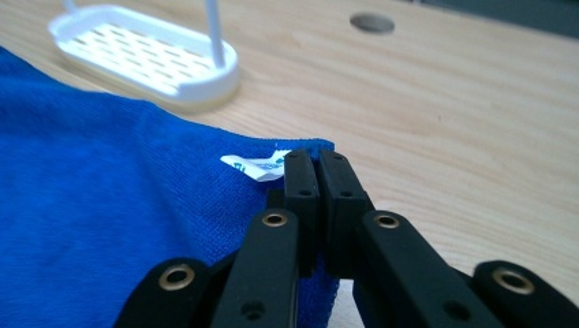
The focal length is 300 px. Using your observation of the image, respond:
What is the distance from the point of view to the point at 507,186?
0.185 meters

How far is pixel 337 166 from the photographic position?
0.095 metres

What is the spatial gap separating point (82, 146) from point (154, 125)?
0.052 m

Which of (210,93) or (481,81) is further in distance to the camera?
(481,81)

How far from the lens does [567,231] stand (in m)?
0.167

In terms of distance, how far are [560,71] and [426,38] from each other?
12.4 cm

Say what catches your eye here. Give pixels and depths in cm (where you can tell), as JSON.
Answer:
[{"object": "white label", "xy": [256, 166]}, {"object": "tray", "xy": [146, 58], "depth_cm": 23.6}, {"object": "blue towel", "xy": [116, 205], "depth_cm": 16.0}]

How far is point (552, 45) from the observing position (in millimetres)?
310

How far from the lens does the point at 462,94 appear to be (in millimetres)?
245

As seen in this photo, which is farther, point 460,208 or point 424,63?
point 424,63

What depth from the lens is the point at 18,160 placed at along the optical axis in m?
0.175

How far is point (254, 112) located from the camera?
21.7 centimetres

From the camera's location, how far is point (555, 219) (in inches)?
6.77

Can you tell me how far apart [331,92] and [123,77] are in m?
0.156

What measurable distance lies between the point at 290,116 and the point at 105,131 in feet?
0.395

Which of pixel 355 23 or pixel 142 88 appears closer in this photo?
pixel 142 88

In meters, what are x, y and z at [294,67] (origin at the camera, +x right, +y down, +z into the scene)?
(0.005, -0.084, 0.259)

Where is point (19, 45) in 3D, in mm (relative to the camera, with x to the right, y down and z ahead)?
(-238, -104, 261)
